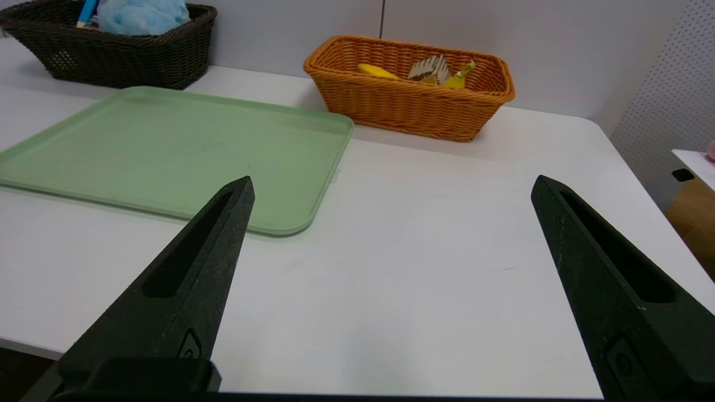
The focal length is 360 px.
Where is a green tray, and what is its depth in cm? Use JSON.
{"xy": [167, 151], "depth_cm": 45.9}
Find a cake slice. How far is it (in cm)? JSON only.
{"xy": [427, 69], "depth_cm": 55.7}
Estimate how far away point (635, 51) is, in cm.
57.6
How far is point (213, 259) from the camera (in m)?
0.092
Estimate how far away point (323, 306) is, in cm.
29.6
